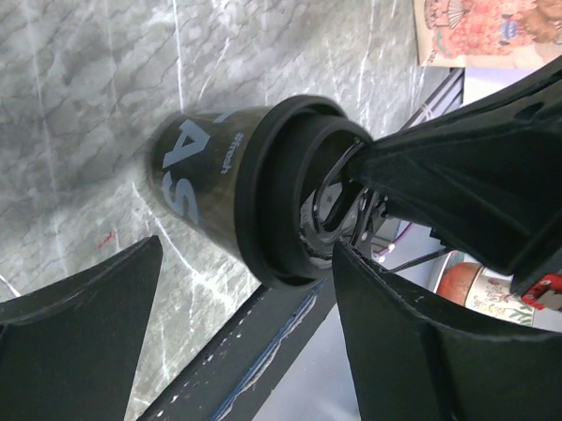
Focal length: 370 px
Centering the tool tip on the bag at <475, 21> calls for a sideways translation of 9.0 in right.
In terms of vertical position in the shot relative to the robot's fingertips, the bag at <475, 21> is further up.
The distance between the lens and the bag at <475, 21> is 15.2 in.
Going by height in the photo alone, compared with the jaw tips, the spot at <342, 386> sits lower.
